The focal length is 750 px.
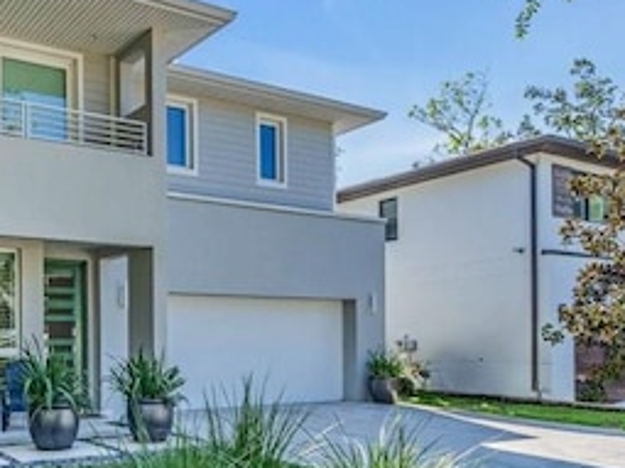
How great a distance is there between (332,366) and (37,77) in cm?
824

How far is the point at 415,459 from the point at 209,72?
35.0ft

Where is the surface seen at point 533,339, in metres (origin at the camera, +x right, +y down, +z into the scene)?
(4.79, 2.45, 17.58)

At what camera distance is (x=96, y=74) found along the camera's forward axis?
12.1m

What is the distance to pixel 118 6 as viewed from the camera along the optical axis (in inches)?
414

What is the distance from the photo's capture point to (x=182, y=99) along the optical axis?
14.5 metres

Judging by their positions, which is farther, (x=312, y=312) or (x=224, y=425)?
(x=312, y=312)

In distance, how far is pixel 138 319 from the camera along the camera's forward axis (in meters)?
10.9

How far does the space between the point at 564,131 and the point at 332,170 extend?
55.4ft

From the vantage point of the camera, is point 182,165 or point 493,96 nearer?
point 182,165

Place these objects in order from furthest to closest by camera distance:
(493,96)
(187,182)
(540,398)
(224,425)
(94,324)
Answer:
(493,96) > (540,398) > (187,182) > (94,324) > (224,425)

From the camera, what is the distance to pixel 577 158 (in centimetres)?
1895

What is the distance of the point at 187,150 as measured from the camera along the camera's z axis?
47.4ft

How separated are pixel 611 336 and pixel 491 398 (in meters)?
3.35

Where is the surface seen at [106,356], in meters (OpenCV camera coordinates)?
(-3.43, 2.02, 11.93)

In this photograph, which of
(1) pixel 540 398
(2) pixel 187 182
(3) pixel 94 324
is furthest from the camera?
(1) pixel 540 398

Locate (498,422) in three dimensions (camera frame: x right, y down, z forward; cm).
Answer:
(312, 329, 1320)

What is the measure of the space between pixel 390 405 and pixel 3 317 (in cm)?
808

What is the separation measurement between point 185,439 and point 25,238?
642 centimetres

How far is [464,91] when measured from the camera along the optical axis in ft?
110

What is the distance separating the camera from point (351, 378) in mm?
15879

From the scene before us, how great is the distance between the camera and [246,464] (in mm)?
4586

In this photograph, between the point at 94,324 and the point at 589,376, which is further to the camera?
the point at 589,376
